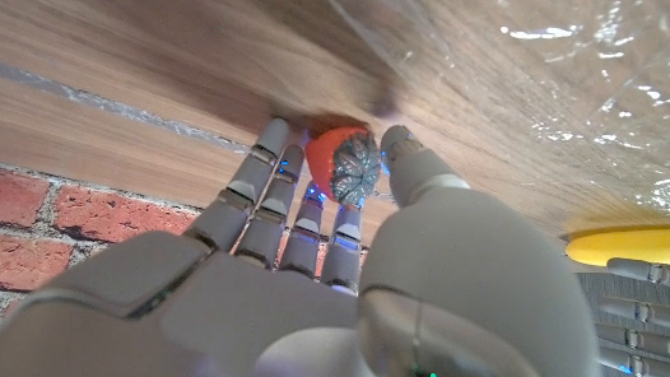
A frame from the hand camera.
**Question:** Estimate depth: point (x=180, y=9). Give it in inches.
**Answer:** 4.1 inches.

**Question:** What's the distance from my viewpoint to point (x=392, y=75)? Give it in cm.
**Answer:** 12.6 centimetres.

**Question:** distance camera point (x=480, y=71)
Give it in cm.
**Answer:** 11.9 centimetres.

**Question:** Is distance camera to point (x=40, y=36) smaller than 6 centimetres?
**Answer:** No.

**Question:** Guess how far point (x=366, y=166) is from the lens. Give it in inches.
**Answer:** 5.6 inches.

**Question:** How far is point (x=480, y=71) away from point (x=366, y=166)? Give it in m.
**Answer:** 0.059 metres.

